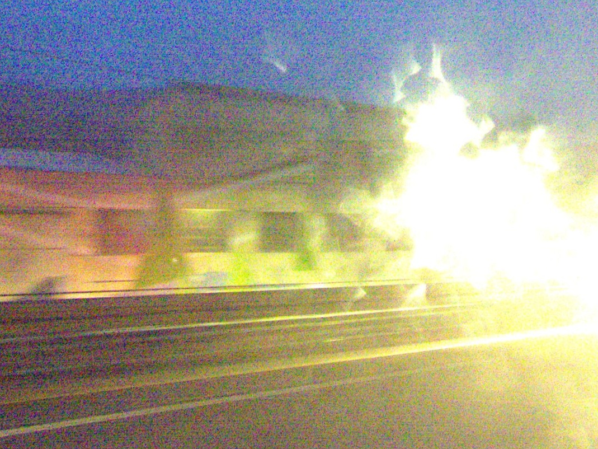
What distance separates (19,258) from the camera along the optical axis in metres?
28.7

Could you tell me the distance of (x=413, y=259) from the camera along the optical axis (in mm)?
42066

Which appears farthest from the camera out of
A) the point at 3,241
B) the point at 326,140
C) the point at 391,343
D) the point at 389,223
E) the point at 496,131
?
the point at 496,131

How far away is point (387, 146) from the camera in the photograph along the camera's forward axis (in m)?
40.5

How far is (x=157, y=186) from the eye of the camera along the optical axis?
3226 cm

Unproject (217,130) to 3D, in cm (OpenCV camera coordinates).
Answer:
(-506, -560, 3407)

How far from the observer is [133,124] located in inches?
1512

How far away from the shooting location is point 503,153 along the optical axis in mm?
56465

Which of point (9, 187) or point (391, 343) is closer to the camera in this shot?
point (391, 343)

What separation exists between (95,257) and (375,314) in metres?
26.2

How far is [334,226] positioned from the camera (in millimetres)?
38800

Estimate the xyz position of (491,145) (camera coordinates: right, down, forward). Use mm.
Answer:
(19354, -7640, 56639)

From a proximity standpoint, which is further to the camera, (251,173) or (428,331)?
(251,173)

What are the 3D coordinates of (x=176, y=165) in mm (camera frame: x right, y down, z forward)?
(-7367, -3365, 32761)

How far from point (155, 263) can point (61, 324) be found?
27.9 meters

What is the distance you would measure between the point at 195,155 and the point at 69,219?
814cm

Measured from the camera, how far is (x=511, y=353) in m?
7.20

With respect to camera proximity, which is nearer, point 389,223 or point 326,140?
point 326,140

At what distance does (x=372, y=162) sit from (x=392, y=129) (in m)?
2.99

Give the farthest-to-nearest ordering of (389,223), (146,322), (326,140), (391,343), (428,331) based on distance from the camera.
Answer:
(389,223), (326,140), (428,331), (391,343), (146,322)

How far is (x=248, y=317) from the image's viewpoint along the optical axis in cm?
646

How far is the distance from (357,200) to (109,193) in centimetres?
1701

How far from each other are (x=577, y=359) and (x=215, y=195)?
28761 millimetres
